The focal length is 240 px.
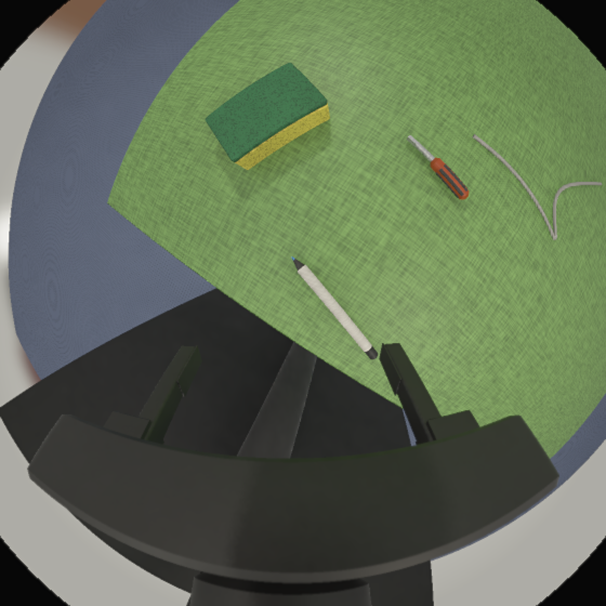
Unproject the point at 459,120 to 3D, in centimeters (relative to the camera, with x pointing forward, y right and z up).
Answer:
(15.0, 15.5, 18.1)

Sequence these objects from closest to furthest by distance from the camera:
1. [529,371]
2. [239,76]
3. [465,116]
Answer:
[465,116] → [239,76] → [529,371]

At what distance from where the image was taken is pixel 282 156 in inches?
7.61

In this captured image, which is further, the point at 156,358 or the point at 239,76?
the point at 156,358

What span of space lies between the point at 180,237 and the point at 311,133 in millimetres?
175

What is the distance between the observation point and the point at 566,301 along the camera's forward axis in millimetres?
168

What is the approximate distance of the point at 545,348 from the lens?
190 millimetres

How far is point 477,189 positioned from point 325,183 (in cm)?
15.1

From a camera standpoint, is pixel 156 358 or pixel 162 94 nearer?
pixel 162 94

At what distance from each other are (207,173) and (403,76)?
230 mm

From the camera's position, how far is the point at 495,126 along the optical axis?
5.51 inches

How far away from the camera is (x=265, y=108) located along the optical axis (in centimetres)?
15.1

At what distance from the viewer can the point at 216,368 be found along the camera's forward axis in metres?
0.588

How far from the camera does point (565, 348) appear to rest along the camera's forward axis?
7.15 inches

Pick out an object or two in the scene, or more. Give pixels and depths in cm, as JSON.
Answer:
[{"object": "screwdriver", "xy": [443, 171], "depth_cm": 16.0}, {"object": "sponge", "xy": [267, 115], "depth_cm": 15.3}, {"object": "pen", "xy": [336, 308], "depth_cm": 21.5}]

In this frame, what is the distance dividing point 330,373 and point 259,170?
815 mm

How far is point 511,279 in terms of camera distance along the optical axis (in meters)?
0.183

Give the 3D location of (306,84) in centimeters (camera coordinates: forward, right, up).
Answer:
(13.9, 0.3, 18.2)
